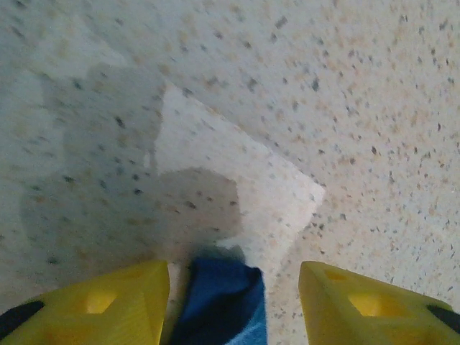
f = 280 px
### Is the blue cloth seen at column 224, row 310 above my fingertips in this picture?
No.

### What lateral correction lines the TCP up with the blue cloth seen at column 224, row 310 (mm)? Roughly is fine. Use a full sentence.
I need to move sideways to line up with the blue cloth, and the move is 3 mm to the left.

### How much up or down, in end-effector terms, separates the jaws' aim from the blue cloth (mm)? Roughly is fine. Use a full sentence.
Relative to where the jaws point in the wrist view, the blue cloth is 21 mm down.

